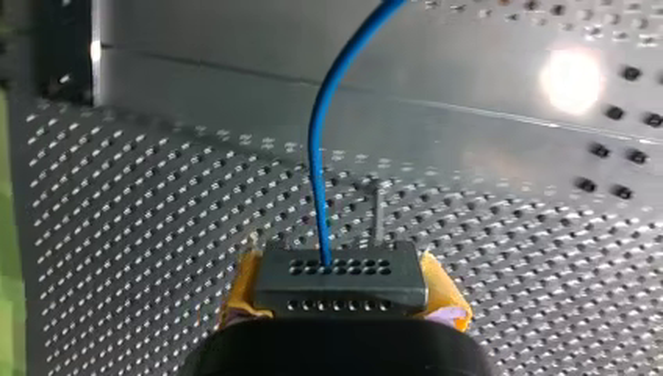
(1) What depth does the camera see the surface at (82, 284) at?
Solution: approx. 18.6 in
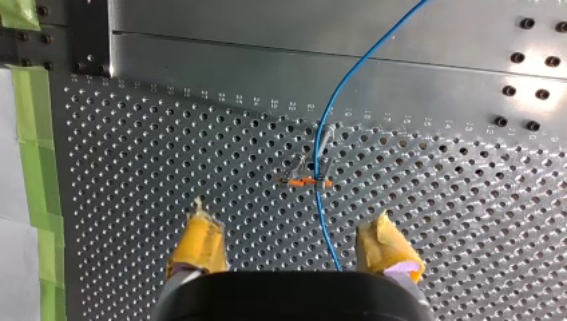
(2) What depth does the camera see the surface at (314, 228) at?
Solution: approx. 18.5 in
